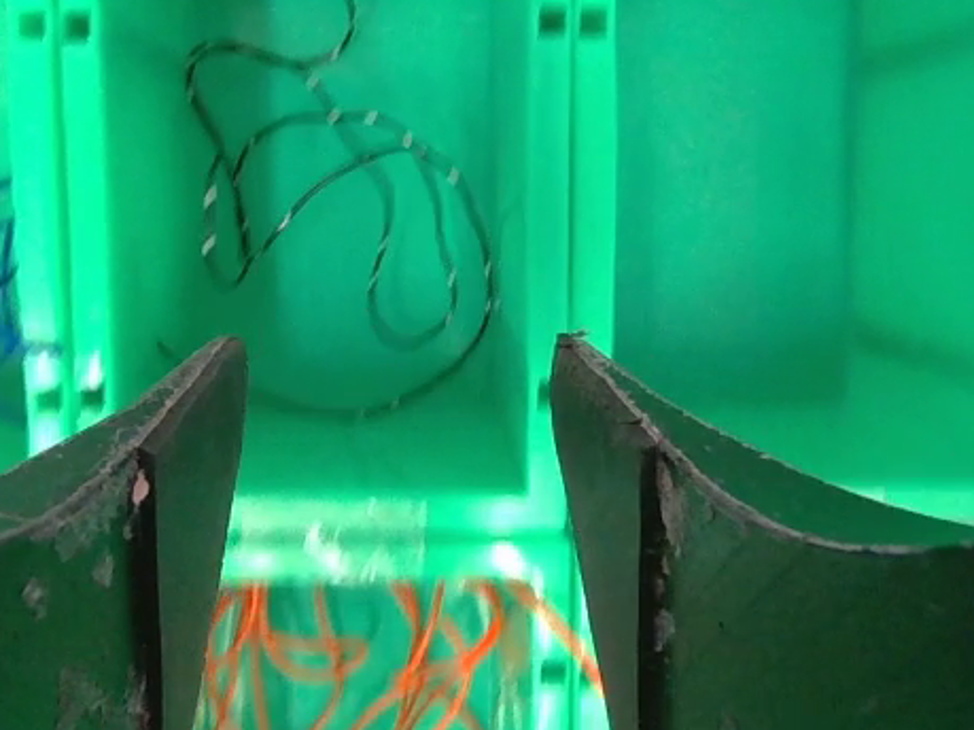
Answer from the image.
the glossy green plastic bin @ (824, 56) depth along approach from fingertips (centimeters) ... 14
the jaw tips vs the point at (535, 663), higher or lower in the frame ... higher
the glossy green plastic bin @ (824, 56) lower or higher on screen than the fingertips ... higher
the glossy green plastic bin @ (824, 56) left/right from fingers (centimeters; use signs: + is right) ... 14
